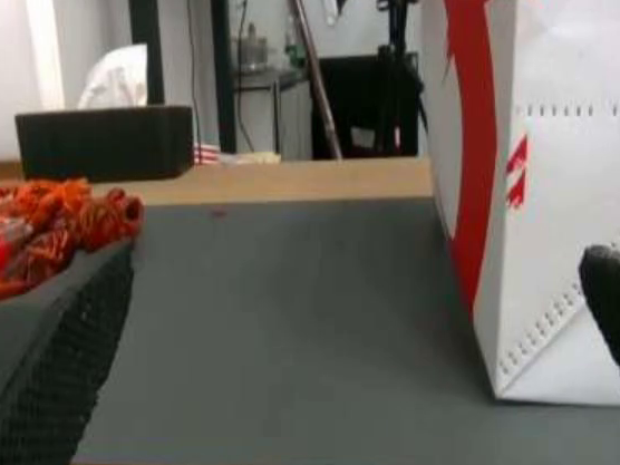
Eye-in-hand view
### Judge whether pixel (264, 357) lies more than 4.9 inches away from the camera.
yes

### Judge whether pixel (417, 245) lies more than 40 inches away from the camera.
no

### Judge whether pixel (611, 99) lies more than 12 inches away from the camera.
no

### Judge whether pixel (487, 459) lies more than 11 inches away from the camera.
no

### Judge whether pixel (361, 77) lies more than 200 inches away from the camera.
no

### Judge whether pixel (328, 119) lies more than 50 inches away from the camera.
yes

